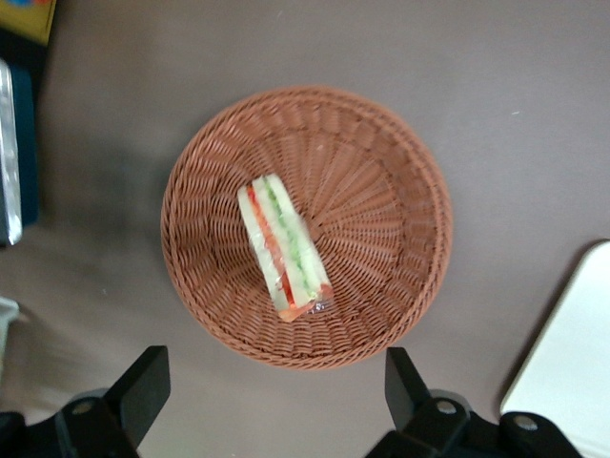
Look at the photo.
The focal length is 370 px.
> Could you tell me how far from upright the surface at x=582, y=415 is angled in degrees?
89
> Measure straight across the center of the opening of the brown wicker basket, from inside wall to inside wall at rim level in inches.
11
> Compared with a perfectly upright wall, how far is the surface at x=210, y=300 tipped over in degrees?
34
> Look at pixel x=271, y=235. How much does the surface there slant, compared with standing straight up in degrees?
46
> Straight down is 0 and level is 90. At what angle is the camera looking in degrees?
12
